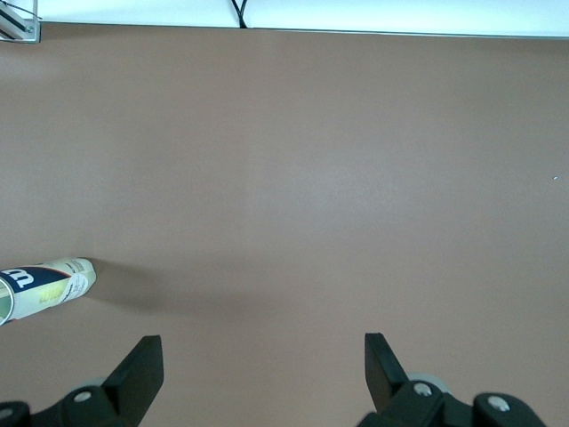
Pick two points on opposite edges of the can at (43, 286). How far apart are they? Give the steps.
Real size ~ 7.0 cm
Edge pixels: (36, 264), (50, 306)
Size in pixels = sqrt((50 - 36)**2 + (306 - 264)**2) = 44 px
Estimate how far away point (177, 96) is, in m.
0.648
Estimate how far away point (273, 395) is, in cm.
64.6
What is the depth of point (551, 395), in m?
0.645
